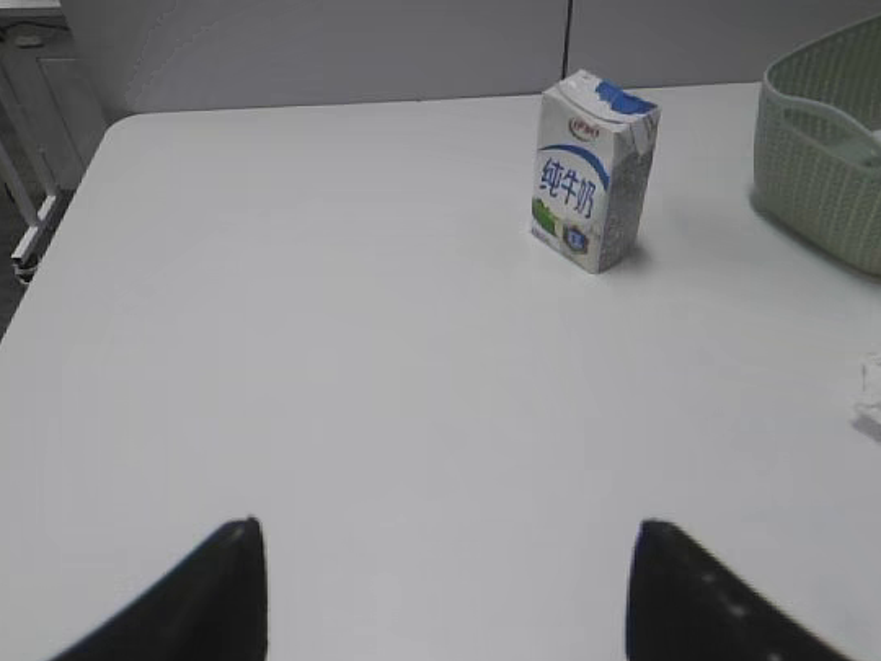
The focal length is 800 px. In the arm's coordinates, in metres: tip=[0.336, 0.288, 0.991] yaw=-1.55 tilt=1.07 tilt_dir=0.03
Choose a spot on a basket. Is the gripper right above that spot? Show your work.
Basket: pixel (872, 208)
Spot straight below the gripper: below the image
Offset right in the image ~ 0.248 m
Offset up in the image ~ 0.325 m
Image right, in the arm's axes = (cos(yaw), sin(yaw)) = (cos(-1.55), sin(-1.55)) = (0.021, -1.000)
Image up, in the arm's axes = (-sin(yaw), cos(yaw)) = (1.000, 0.021)
Move = offset right * image right + offset up * image up = 0.248 * (0.021, -1.000) + 0.325 * (1.000, 0.021) = (0.330, -0.241) m
Target = tip + move = (0.336, 0.288) + (0.330, -0.241) = (0.666, 0.047) m
Length of the move = sqrt(0.330**2 + (-0.241)**2) = 0.409 m
Lined up (within 0.02 m)? 0.409 >= 0.02, so no
